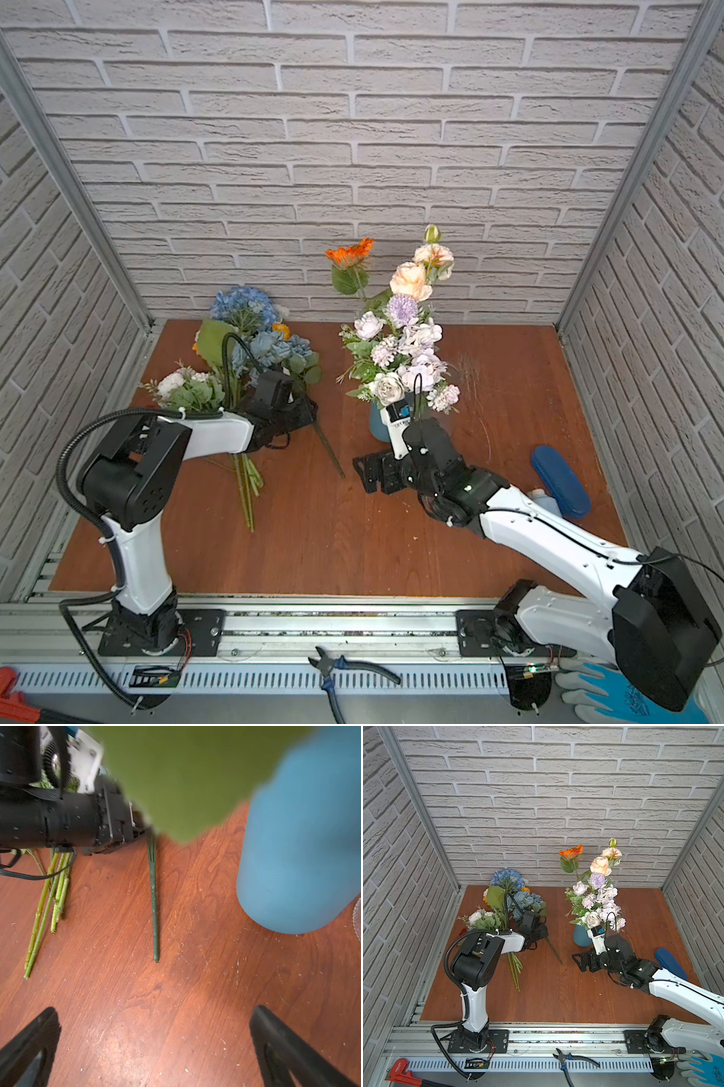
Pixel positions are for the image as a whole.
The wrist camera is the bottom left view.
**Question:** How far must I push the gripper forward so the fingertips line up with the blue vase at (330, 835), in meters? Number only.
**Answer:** 0.037

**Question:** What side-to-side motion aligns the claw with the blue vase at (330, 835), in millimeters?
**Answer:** right: 85

